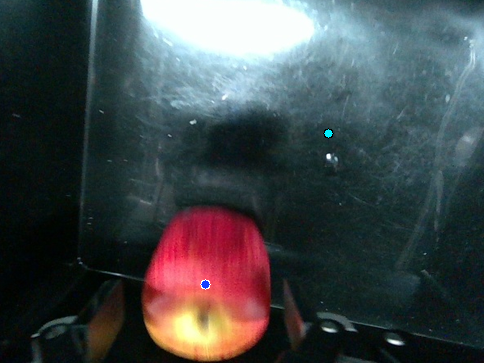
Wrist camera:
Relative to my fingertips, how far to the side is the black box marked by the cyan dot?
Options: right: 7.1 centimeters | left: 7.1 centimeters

right: 7.1 centimeters

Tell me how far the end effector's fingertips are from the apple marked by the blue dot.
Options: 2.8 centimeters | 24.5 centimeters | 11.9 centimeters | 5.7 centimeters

2.8 centimeters

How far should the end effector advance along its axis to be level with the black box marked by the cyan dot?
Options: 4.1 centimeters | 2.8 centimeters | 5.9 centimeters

2.8 centimeters

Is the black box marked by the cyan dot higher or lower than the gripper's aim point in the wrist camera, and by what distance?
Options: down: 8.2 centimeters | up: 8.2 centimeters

up: 8.2 centimeters

